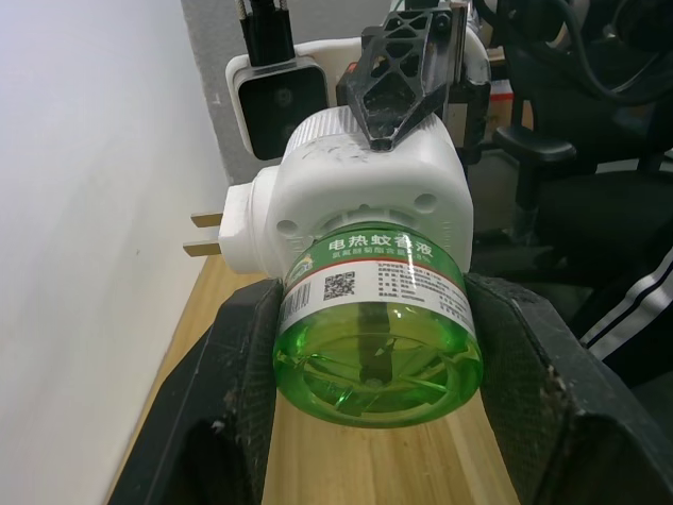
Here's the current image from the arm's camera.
Tell me the distance between the camera and the surface at <626, 18>. Tell me briefly.
About 9.8 inches from the camera.
Tell me the distance between the camera and the surface at <455, 405>. Tell me briefly.
About 3.3 inches from the camera.
Tell me the distance between the camera and the surface at <405, 367>. Tell me briefly.
About 3.0 inches from the camera.
Tell me the distance between the camera and the surface at <337, 64>. Tell me briefly.
About 7.2 inches from the camera.
